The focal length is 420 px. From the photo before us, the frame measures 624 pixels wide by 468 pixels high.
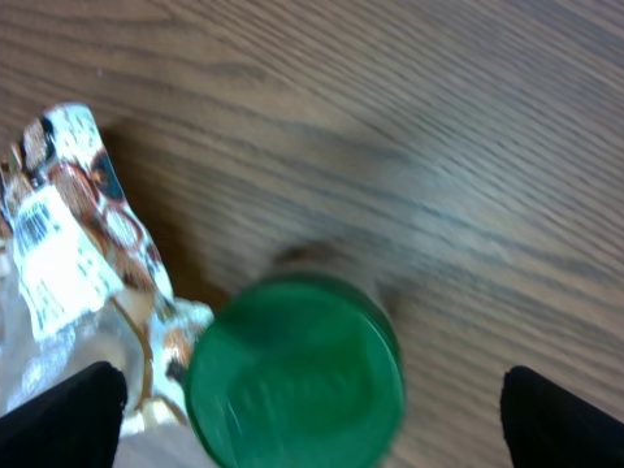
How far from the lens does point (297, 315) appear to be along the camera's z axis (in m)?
0.121

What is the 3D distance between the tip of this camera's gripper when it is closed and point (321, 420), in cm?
3.4

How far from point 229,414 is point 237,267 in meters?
0.093

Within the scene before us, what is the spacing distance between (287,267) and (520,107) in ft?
0.432

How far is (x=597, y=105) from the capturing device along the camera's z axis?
18.7cm

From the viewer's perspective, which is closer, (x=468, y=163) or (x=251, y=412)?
(x=251, y=412)

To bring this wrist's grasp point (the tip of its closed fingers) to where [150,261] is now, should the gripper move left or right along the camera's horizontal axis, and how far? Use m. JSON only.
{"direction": "left", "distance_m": 0.068}

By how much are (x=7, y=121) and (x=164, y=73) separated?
0.288 feet

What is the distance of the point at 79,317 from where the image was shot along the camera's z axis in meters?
0.171

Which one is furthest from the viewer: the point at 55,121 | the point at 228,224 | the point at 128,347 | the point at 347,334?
the point at 228,224

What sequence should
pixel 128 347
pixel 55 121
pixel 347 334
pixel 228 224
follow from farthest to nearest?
pixel 228 224 → pixel 128 347 → pixel 55 121 → pixel 347 334

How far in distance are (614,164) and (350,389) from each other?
162 mm

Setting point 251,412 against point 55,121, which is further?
point 55,121

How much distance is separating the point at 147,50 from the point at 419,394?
0.215m

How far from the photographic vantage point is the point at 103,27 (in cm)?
21.1

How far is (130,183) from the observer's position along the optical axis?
0.700 feet

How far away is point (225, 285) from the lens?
8.28 inches

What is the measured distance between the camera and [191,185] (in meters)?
0.210

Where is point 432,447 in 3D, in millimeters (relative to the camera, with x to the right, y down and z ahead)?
(59, 104, 203)

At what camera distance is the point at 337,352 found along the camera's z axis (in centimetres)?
12.1

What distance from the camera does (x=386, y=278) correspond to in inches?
7.93

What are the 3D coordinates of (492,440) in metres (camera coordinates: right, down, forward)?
(0.087, 0.099, 0.200)

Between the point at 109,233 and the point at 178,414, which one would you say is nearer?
the point at 109,233

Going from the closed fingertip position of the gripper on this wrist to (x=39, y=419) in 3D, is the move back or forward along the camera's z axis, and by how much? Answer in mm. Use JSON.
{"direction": "back", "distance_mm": 27}

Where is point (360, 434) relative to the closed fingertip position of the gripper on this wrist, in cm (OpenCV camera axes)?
(1.2, 2.4, 2.7)

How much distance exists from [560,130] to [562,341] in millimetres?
98

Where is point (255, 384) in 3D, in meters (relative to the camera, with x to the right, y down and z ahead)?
(-0.016, 0.044, 0.123)
